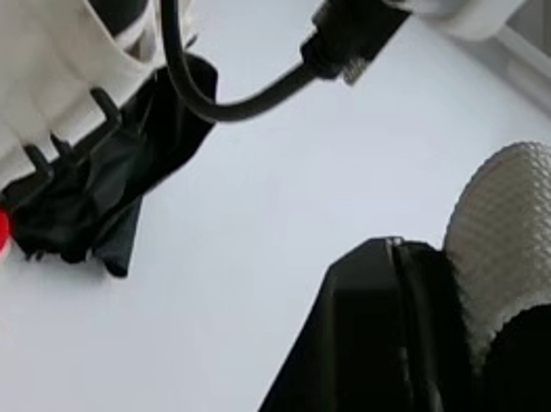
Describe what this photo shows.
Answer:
A plain, pale surface fills most of the background. A dark cord and some crumpled black material are near the top and left, along with off-white parts. At the lower right is a black angular part beside a curved, light grey textured piece.
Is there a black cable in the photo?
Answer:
Yes, a black cable curves through the upper part of the photo.
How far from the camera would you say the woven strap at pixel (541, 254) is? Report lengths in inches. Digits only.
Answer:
3.0
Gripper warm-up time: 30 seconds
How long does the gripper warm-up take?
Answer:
The gripper warm-up takes 30 seconds.
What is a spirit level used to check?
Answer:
A spirit level is used to check whether a surface is exactly horizontal or vertical.
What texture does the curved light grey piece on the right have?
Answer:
A woven, mesh-like texture
